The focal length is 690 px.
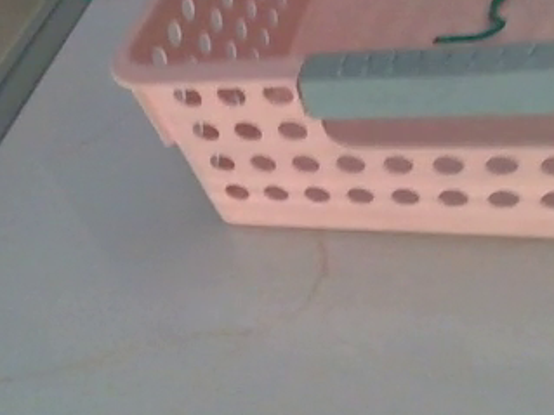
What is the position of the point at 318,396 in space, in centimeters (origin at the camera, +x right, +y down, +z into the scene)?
(1.2, 5.6, 20.6)

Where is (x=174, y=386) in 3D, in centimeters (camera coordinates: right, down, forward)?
(-3.3, 5.8, 22.1)

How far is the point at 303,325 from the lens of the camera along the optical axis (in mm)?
224

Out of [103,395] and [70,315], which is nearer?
[103,395]

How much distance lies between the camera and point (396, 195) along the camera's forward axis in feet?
0.726

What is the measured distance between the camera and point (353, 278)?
23.1 centimetres

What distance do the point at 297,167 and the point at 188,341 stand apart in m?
0.069

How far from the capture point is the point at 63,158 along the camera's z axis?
0.319 m

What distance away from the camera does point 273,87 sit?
188 millimetres

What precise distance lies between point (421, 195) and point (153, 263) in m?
0.105

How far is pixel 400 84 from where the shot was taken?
16.9 centimetres

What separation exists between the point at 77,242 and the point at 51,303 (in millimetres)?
30

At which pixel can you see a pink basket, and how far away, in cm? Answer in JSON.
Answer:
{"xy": [207, 131], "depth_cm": 22.1}

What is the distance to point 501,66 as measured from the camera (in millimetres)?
159

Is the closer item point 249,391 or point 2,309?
point 249,391

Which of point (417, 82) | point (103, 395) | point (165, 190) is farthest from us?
point (165, 190)

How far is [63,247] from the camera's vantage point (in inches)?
10.98

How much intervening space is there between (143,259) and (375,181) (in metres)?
0.099
